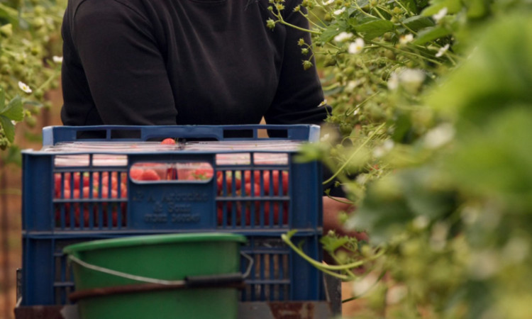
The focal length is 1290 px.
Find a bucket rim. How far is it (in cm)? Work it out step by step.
Location: (154, 241)
Edge pixels: (63, 248), (243, 235)
Size in pixels = sqrt((243 - 63)**2 + (248 - 235)**2) = 180 px
True size ~ 23.9 cm
Depth = focal length * true size / size in pixels = 1290 * 23.9 / 180 = 171.3 cm
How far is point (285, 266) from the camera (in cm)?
185.0
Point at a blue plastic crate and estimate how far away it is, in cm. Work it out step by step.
Location: (173, 203)
Edge pixels: (24, 201), (320, 208)
Size in pixels = sqrt((320 - 24)**2 + (208 - 201)**2) = 296 px
True size ~ 42.3 cm
Depth = focal length * true size / size in pixels = 1290 * 42.3 / 296 = 184.3 cm
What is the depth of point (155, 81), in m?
2.620
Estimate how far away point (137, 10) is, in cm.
262.3
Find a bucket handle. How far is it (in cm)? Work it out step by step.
Location: (163, 281)
Edge pixels: (68, 257), (245, 277)
Size in pixels = sqrt((245 - 68)**2 + (277 - 257)**2) = 178 px
True size ~ 23.8 cm
Depth = focal length * true size / size in pixels = 1290 * 23.8 / 178 = 172.5 cm
